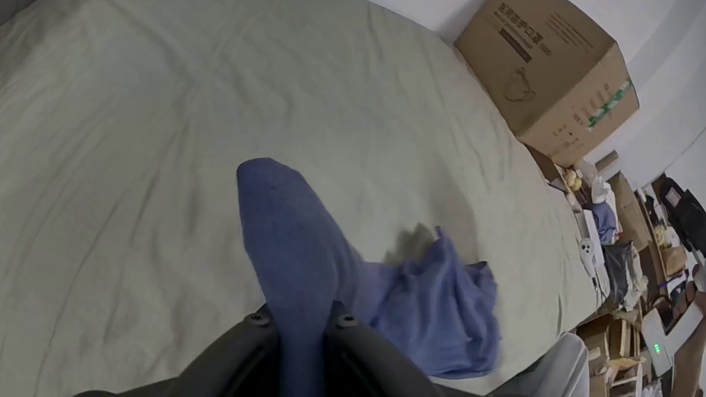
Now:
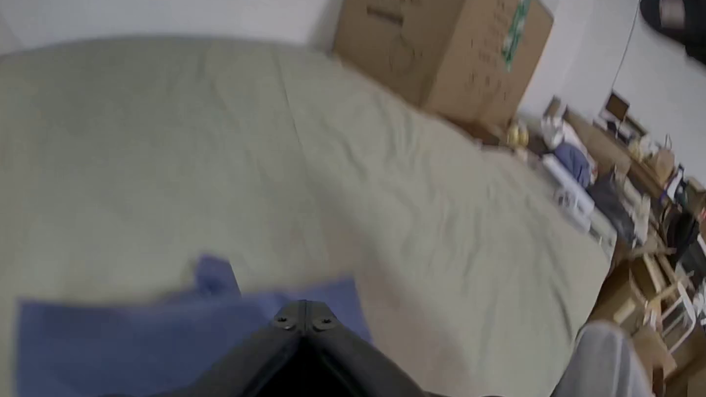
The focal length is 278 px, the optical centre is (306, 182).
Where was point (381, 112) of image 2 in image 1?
[495, 134]
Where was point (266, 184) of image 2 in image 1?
[447, 183]
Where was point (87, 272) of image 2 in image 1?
[372, 222]
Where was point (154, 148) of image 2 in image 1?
[383, 132]
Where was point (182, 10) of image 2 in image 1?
out of view
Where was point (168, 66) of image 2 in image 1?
[352, 36]
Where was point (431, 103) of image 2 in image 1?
[526, 135]
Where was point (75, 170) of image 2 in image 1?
[333, 135]
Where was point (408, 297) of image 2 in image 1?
[499, 271]
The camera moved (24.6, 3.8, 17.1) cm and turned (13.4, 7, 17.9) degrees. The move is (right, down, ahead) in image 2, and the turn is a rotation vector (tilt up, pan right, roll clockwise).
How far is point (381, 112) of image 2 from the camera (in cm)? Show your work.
Same point in image 1: (495, 134)
Lens distortion: too large to triangulate
Depth by eye ≈ 59.6 cm
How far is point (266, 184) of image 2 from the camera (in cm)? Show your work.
Same point in image 1: (447, 183)
Lens distortion: too large to triangulate
Depth by eye ≈ 31.1 cm
